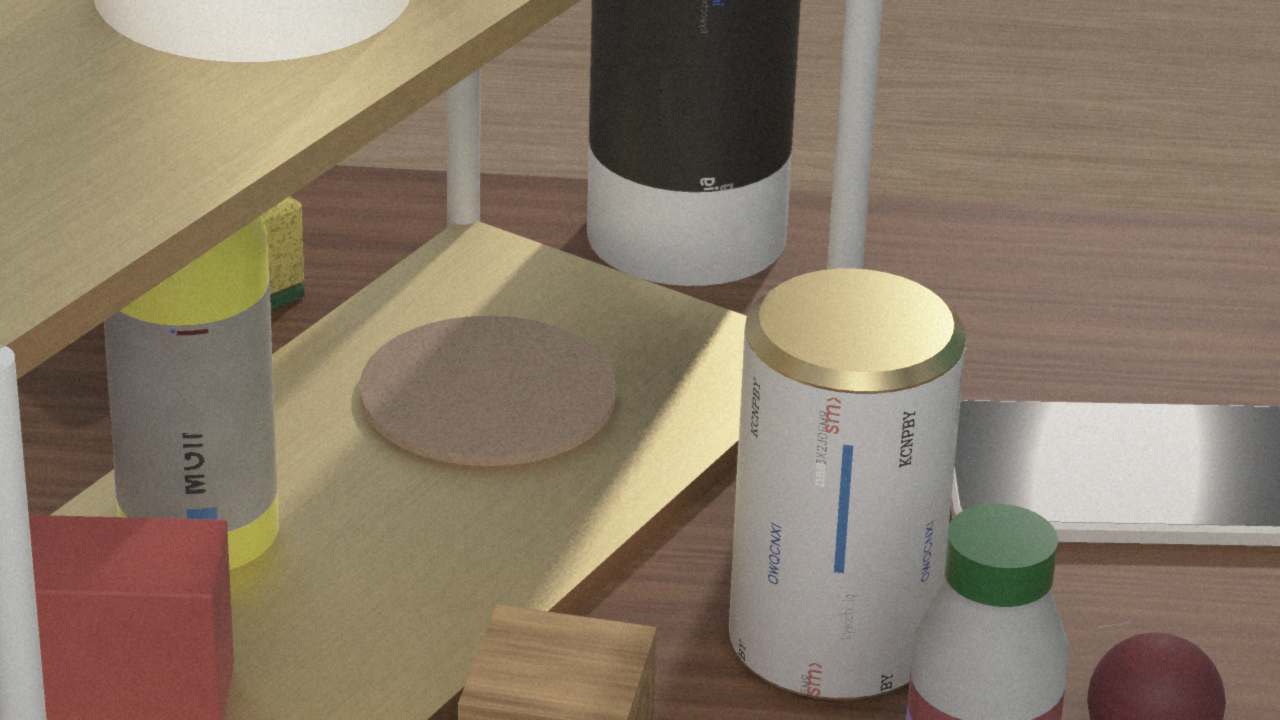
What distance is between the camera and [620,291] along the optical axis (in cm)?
122.1

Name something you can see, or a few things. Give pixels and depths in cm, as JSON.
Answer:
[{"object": "can", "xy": [842, 479], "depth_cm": 99.1}]

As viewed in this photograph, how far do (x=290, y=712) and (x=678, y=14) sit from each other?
12.22 inches

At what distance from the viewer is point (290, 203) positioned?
1208 mm

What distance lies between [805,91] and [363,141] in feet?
6.818

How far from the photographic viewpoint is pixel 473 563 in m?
1.078

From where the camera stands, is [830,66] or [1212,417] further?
[830,66]

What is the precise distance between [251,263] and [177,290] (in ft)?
0.081

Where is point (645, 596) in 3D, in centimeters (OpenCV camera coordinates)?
(0.2, 7.6, 108.4)

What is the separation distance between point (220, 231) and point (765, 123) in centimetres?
41.8

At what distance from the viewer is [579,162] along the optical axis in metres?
2.820

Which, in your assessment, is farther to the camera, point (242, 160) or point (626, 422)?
point (626, 422)

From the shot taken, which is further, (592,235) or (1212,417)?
(592,235)

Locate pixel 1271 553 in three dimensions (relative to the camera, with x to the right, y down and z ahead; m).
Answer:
(0.209, 0.064, 1.113)

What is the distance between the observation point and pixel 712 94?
1203 mm

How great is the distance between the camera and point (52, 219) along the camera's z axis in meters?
0.822

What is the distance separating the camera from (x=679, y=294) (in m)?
1.220

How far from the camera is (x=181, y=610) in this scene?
972 mm
